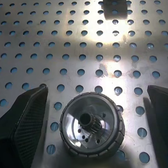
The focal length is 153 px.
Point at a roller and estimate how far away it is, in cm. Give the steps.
Pixel: (91, 129)
Endpoints: (92, 92), (92, 157)
Span in pixels = 157 − 92 = 65 px
True span ≈ 3.4 cm
Distance = focal length × true span ÷ span in pixels = 153 × 3.4 ÷ 65 = 8.0 cm
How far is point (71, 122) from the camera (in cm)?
8.4
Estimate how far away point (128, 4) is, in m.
0.160
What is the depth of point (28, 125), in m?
0.071
